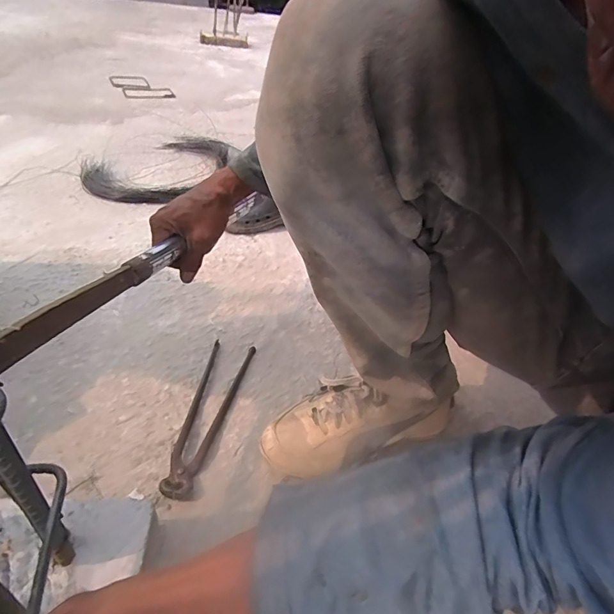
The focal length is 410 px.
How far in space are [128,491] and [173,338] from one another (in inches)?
9.90

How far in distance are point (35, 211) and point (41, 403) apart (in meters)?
0.606

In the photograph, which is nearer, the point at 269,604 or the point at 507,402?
the point at 269,604

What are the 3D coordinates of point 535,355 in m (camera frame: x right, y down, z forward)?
(0.206, 0.044, 0.370)

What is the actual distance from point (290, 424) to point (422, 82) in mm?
396

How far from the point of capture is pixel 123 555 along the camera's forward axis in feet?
1.129

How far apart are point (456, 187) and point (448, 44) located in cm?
6.3

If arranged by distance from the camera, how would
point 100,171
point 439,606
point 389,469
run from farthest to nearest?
point 100,171
point 389,469
point 439,606

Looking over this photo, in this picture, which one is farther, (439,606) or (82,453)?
(82,453)

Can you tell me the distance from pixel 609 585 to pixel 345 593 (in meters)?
0.118

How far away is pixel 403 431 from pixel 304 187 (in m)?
0.363

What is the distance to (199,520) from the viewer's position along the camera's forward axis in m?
0.430

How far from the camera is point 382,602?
0.683ft

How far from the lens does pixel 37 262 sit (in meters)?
0.779

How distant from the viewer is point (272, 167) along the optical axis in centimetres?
23.3

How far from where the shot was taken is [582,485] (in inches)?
6.91

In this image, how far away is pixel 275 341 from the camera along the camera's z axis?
66.2 cm

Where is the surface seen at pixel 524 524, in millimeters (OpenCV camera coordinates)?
(109, 109, 207)

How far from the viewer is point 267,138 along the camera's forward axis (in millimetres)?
223

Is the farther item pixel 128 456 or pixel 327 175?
pixel 128 456

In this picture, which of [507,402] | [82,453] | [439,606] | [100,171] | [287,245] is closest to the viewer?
[439,606]

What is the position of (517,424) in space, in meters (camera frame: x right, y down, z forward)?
(0.293, 0.163, 0.572)

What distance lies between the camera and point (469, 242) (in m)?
0.244
